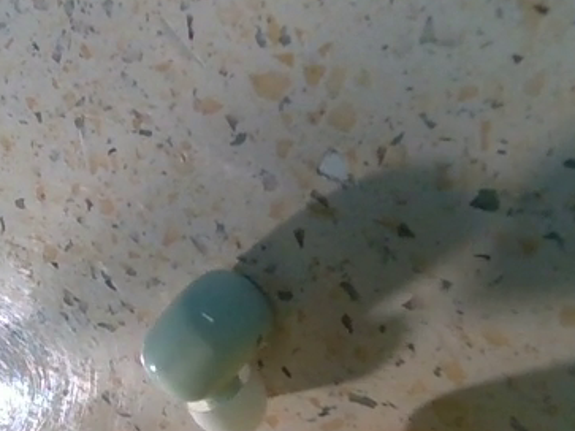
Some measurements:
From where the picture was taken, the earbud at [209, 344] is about 8.5cm away.
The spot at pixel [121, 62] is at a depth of 9.0cm.
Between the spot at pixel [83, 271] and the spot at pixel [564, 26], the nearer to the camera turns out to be the spot at pixel [564, 26].
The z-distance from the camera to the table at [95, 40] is 9.1cm.
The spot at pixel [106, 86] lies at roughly 9.3cm from the camera.
